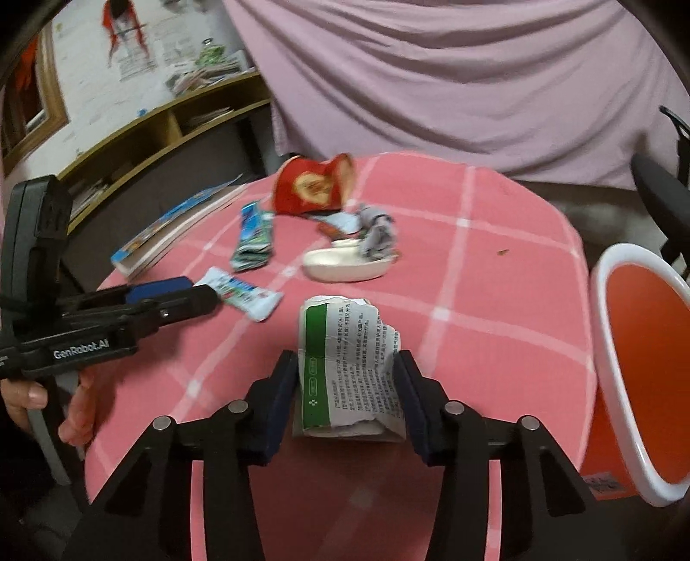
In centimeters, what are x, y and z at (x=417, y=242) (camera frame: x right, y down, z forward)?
(5.5, -3.3, 18.6)

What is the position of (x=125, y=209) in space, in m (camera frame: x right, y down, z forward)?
(-0.866, -0.314, 0.761)

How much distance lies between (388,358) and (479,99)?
90.2cm

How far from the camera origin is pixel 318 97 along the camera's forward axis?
31.45 inches

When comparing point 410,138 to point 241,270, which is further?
point 410,138

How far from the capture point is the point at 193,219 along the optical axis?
278mm

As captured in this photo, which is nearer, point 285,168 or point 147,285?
point 147,285

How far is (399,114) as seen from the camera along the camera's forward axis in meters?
0.745

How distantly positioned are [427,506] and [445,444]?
0.046 metres

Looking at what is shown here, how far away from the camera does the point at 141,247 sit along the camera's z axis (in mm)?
262

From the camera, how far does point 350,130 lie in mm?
860

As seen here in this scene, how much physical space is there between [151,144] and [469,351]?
1026 mm

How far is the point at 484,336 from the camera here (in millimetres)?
124

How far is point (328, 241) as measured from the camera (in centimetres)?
20.6

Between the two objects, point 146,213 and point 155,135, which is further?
point 146,213

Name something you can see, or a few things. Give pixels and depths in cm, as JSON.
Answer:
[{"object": "wooden shelf", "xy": [173, 125], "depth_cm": 56.6}]

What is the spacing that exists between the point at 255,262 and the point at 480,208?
0.192m

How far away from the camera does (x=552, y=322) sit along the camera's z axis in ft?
0.392
